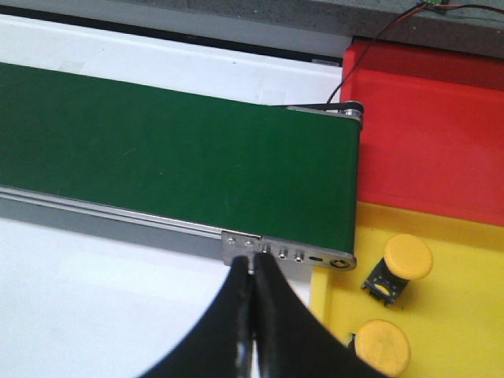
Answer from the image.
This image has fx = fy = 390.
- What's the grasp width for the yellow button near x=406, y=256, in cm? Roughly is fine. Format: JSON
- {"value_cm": 4}
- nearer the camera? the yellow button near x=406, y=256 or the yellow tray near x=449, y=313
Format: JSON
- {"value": "yellow button"}
